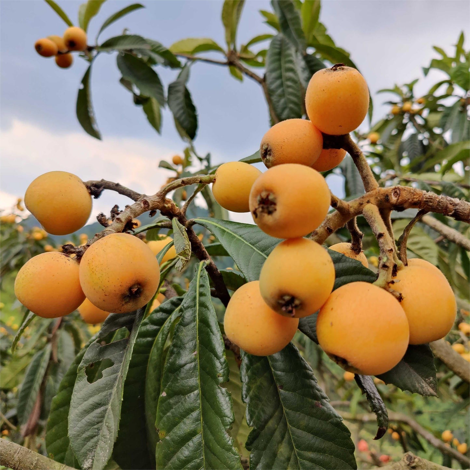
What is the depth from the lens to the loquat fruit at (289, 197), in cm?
16.8
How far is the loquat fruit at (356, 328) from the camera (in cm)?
16.4
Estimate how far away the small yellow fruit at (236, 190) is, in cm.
22.7
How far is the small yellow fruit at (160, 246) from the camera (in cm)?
38.8
